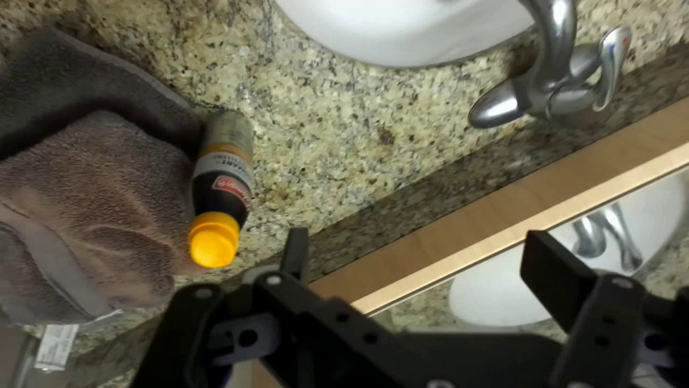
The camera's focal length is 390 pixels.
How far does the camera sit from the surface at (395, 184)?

Depth: 514 mm.

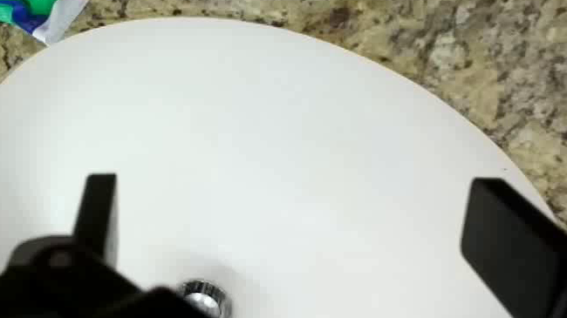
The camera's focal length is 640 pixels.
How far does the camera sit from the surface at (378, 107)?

Depth: 363 mm.

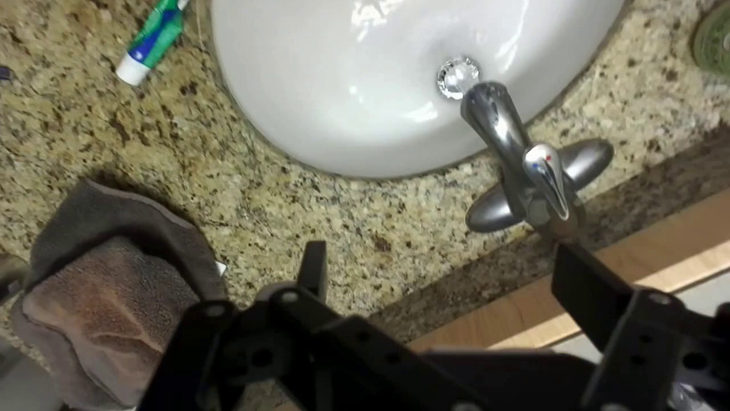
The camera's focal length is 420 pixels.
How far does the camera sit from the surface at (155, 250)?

Depth: 486 mm.

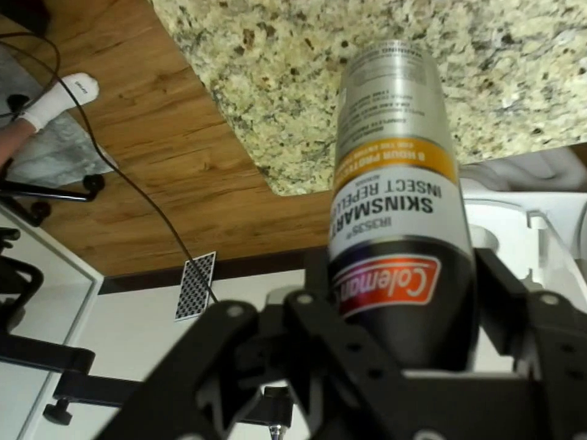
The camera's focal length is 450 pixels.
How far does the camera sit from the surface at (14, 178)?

Depth: 1827 mm.

